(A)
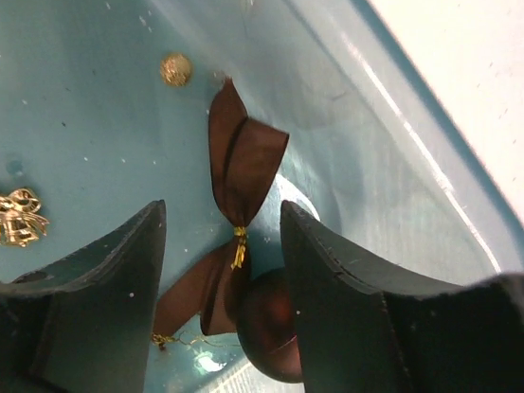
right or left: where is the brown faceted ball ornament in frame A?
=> Left
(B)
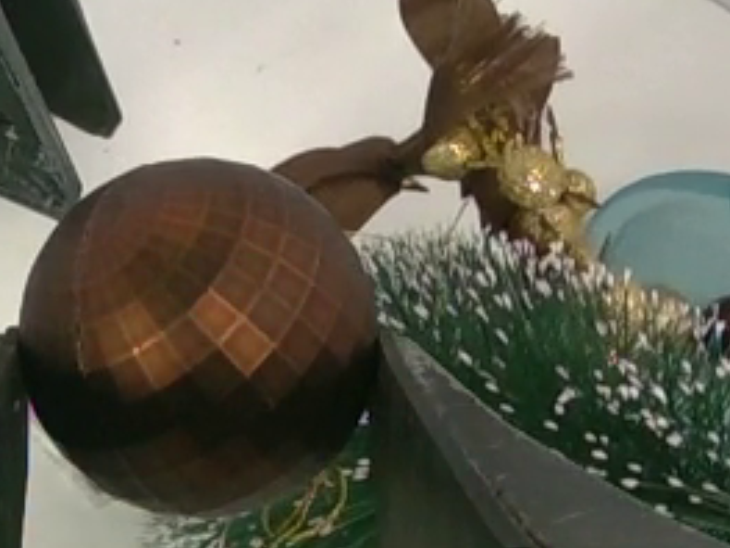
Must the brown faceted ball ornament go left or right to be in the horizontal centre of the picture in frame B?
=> Right
